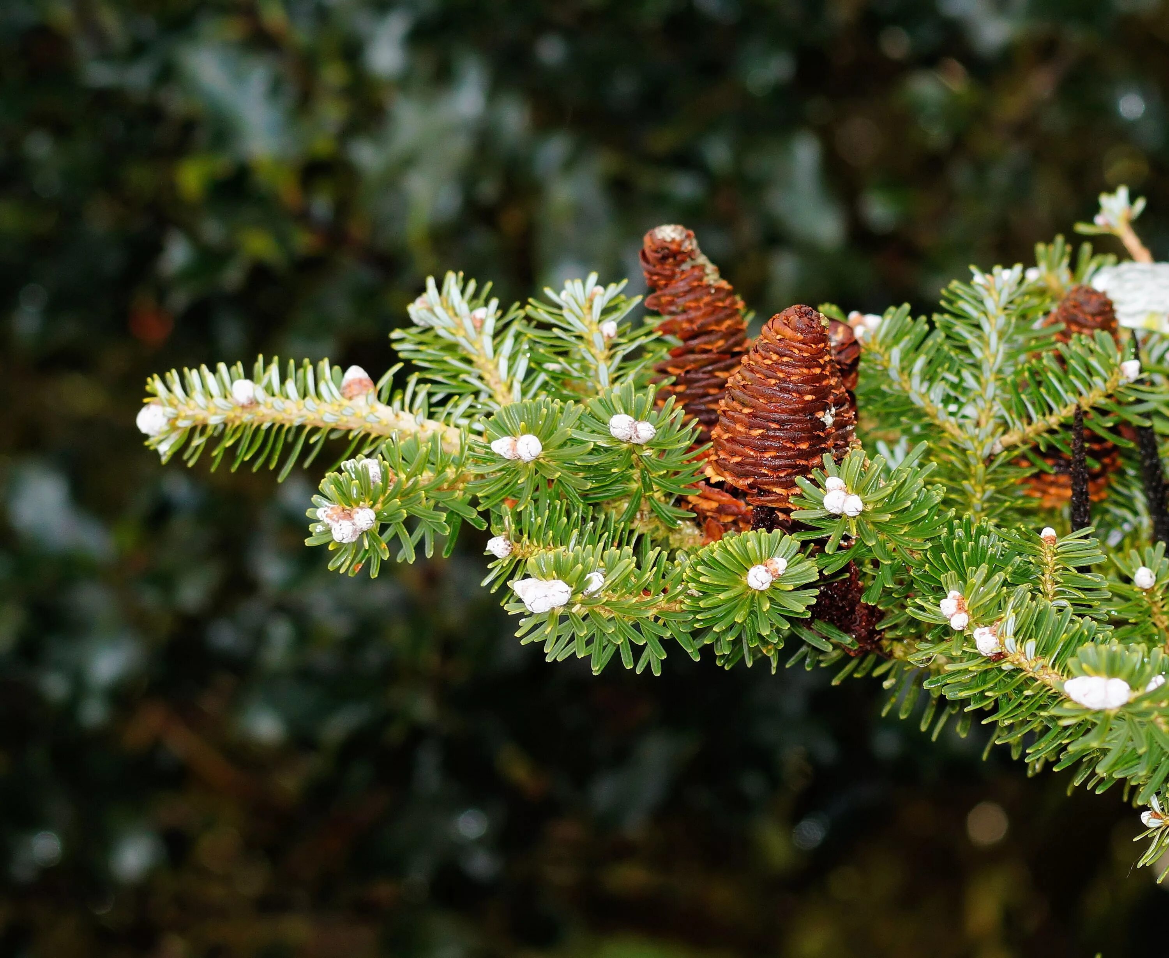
Does the brown pine cone near <693, 322> measure wider than 4.9 cm across? (yes/no)
Answer: No
How wide do my fingers need to spread to hold the upright fir cone near <1099, 449> in cm? Number only.
Answer: 2.7
What's the physical length of the upright fir cone near <1099, 449> in cm? Number only.
Answer: 5.9
How much jaw opening does the fir branch near <281, 413> require in cm? Number only.
Answer: 2.9
The fir branch near <281, 413>: how long in cm? Number only.
Answer: 7.8
Find the distance between the brown pine cone near <693, 322> and the camera. [cm] Number only.
Answer: 37.7
